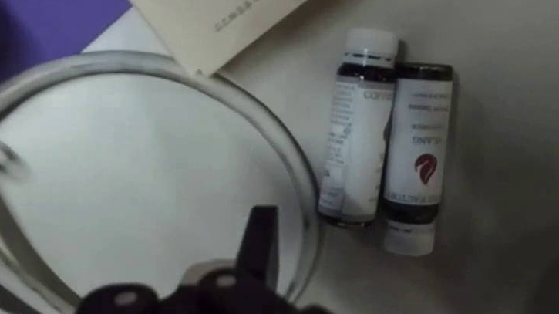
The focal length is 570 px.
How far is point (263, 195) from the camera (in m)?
0.239
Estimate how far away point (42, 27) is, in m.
0.210
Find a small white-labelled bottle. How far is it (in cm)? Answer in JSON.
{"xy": [425, 80], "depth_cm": 21.9}
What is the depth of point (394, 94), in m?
0.223
